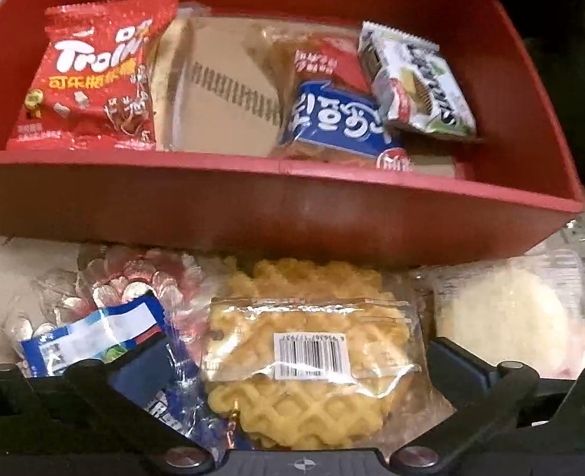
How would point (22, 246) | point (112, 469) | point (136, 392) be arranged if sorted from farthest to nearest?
1. point (22, 246)
2. point (136, 392)
3. point (112, 469)

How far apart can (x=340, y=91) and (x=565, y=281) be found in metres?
0.181

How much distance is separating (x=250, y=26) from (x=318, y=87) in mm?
94

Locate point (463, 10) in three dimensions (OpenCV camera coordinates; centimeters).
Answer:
(11.2, -15.2, 21.3)

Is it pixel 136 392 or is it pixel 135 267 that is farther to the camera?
pixel 135 267

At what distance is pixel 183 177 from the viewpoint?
0.374 ft

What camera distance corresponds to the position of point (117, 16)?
17.6 centimetres

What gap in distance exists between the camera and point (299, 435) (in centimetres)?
12.0

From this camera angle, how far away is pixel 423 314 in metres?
0.160

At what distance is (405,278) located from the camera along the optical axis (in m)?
0.169

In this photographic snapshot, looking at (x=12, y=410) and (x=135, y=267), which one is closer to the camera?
(x=12, y=410)

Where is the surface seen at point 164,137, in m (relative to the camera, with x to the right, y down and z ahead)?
(-0.061, -0.048, 0.177)

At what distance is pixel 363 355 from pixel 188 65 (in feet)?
0.604

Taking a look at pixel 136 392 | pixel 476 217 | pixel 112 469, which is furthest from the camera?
pixel 476 217

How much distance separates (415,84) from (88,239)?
7.00 inches

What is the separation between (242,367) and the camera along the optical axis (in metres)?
0.128

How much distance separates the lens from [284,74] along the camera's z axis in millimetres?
201

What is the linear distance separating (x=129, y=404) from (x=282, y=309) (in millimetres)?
78

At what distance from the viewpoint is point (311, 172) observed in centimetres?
11.1

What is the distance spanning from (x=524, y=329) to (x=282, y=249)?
0.102 m

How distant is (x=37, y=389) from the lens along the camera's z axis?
0.075m

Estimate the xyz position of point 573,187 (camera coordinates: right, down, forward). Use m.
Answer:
(0.108, -0.020, 0.123)

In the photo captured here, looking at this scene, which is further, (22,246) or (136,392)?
(22,246)
